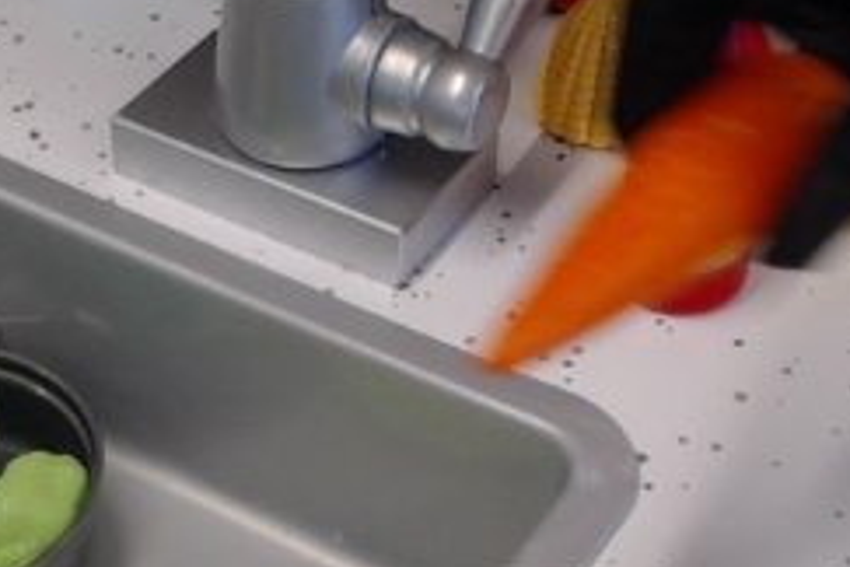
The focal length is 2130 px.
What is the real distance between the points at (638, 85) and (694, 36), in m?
0.01
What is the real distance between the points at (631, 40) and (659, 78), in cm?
1.0
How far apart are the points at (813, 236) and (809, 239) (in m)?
0.001
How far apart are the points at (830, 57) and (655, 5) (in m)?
0.03
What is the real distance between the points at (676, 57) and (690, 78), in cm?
1.7
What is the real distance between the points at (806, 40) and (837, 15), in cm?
0.8
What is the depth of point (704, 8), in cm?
39.1
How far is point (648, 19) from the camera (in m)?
0.39
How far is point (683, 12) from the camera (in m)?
0.38
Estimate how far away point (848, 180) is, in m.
0.38
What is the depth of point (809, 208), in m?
0.39
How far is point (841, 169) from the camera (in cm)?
37.5
